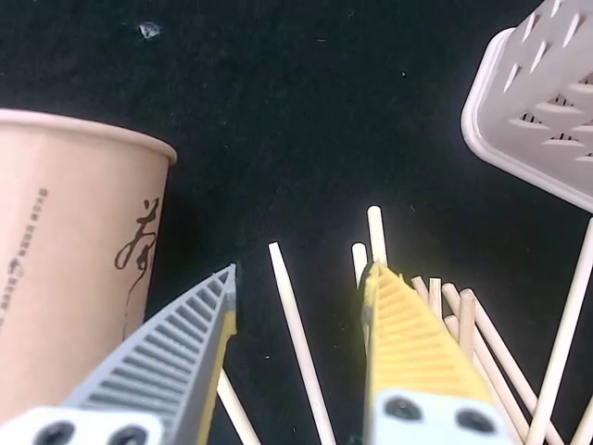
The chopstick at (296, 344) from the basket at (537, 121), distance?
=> Close to 13.0 cm.
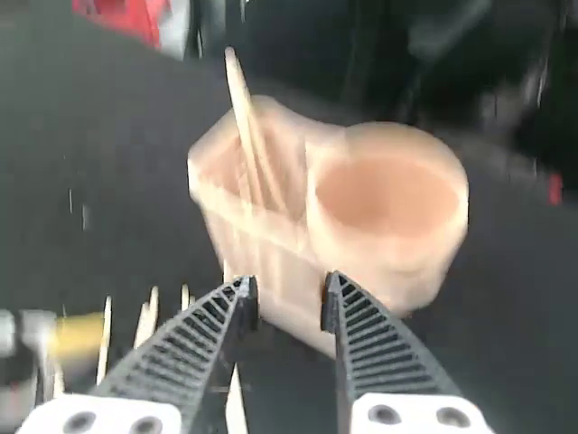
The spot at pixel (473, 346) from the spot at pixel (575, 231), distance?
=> Close to 14.1 cm.
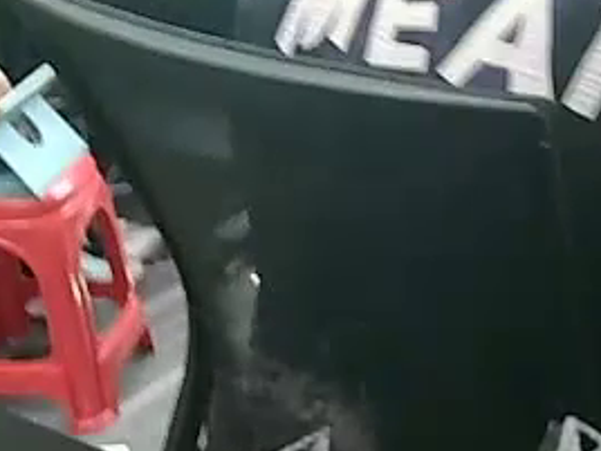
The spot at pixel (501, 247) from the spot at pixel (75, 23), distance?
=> Close to 30.5 cm.
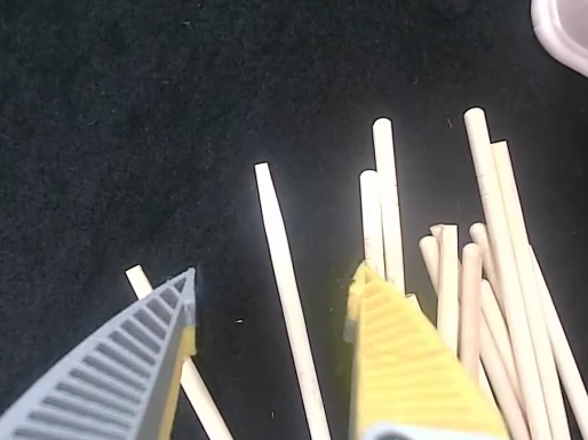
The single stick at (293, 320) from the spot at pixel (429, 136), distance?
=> Close to 7.1 cm.
